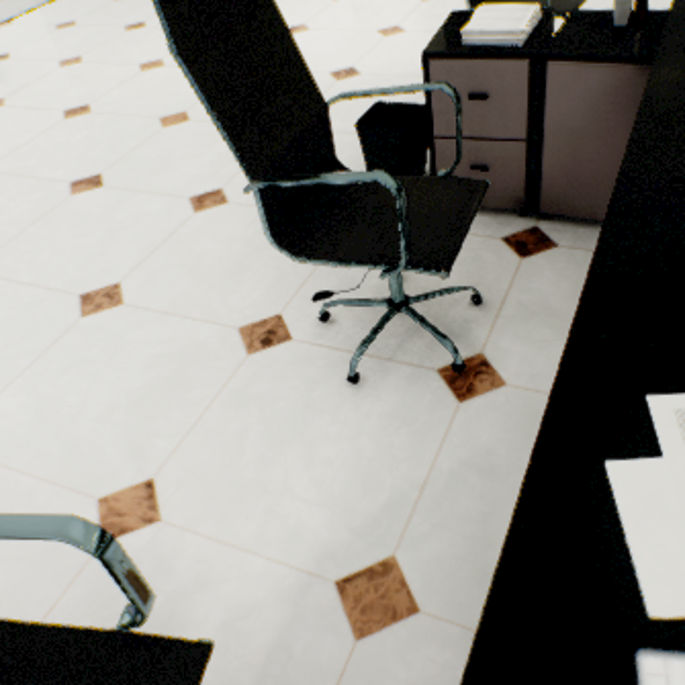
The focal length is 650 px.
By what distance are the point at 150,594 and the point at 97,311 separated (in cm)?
171

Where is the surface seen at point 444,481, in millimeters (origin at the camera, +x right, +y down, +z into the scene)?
(279, 375, 1746)

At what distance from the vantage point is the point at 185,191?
320 cm

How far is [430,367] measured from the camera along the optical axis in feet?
6.79

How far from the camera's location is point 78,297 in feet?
8.76

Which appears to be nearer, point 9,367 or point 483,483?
point 483,483

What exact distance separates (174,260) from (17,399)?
32.3 inches

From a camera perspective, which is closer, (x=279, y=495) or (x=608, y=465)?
(x=608, y=465)

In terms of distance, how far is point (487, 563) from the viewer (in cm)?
155

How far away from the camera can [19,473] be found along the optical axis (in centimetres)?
203

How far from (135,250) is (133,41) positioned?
9.96 ft

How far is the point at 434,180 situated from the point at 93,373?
4.34 feet

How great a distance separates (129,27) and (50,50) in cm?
64

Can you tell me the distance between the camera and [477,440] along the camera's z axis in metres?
1.83

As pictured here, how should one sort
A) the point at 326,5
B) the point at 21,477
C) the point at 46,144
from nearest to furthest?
the point at 21,477 < the point at 46,144 < the point at 326,5

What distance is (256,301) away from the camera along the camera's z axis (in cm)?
247

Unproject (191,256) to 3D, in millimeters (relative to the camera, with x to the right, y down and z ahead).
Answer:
(-618, -356, 2766)

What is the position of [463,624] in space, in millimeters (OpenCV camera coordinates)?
(275, 637, 1459)

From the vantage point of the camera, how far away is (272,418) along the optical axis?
2.02 m

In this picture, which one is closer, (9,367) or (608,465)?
(608,465)

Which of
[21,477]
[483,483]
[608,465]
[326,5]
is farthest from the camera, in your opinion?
[326,5]

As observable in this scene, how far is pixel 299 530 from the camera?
1714mm

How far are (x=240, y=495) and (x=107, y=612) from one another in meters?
0.42
